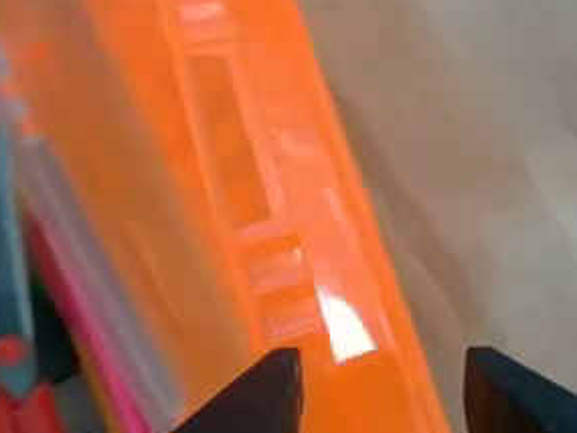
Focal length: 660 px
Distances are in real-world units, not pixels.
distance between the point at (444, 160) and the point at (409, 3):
4.8 centimeters
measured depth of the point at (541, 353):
20.7 centimeters
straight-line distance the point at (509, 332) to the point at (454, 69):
8.5 centimeters
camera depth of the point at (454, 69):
19.9 centimeters
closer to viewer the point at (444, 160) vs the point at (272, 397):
the point at (272, 397)
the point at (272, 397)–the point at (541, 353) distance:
15.1 centimeters
